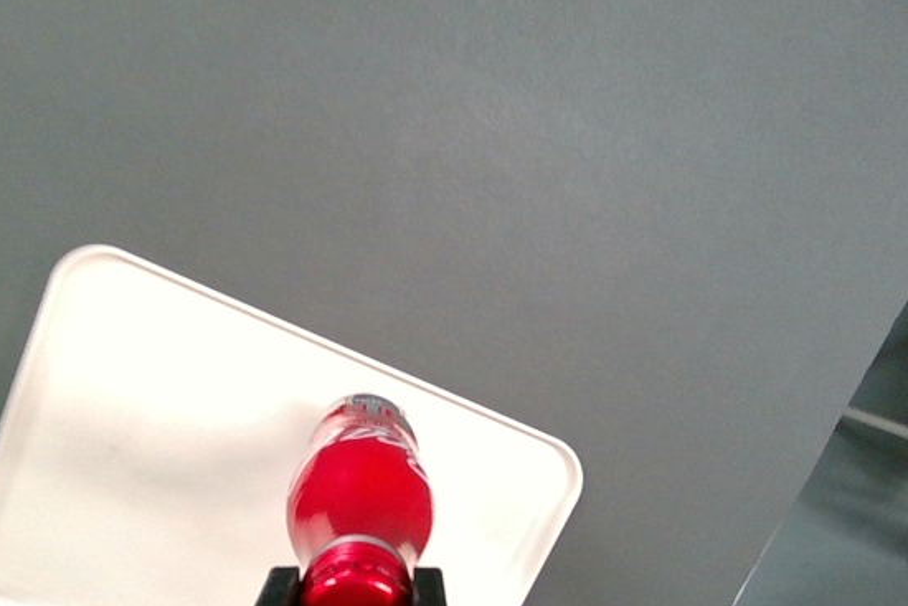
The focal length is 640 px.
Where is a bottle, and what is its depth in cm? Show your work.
Location: (359, 499)
Edges: (289, 534), (428, 534)
Apparent size = 428 − 289 = 139 px
Real size ≈ 4.2 cm
Distance from the camera = focal length × real size / apparent size = 640 × 4.2 / 139 = 19.3 cm
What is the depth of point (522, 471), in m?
0.451
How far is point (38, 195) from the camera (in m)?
0.390
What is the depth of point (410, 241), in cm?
41.4
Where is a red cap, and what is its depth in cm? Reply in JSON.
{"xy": [355, 598], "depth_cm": 13.6}
